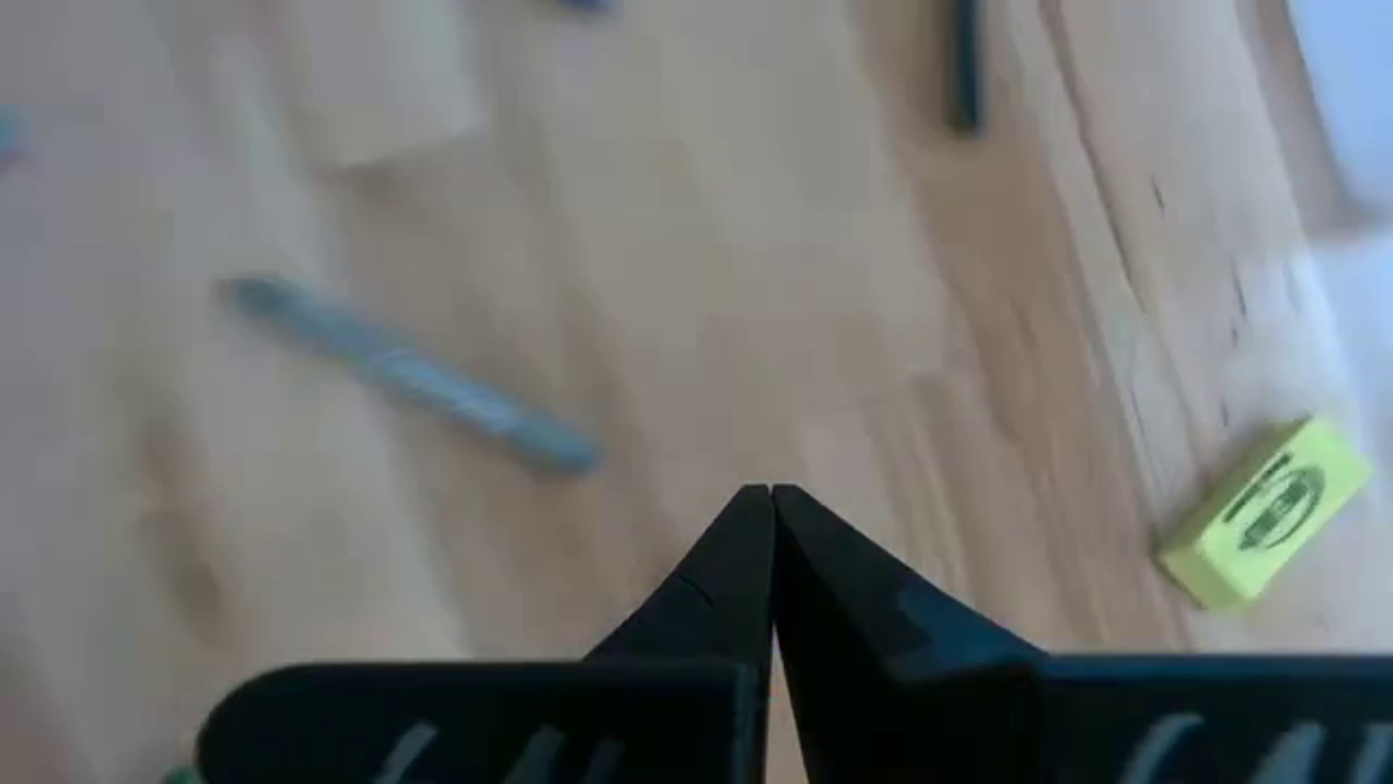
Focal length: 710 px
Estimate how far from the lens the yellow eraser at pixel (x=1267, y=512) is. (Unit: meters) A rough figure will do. 0.16
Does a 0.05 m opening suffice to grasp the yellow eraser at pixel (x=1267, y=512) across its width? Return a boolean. true
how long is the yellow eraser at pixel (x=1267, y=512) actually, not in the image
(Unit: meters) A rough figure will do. 0.05
